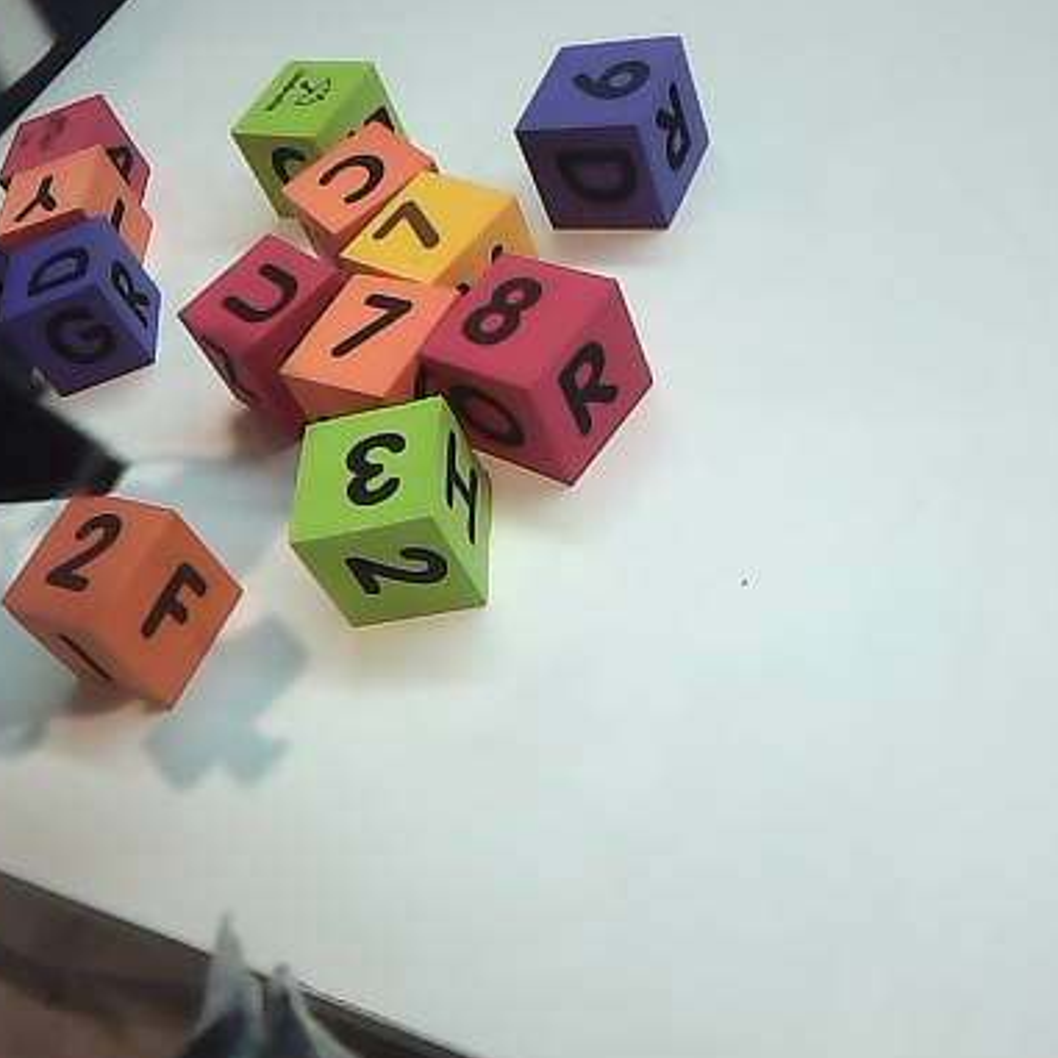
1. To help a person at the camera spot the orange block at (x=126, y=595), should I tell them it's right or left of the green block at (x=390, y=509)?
Left.
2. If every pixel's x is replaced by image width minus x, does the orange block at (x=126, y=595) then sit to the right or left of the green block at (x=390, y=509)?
Right.
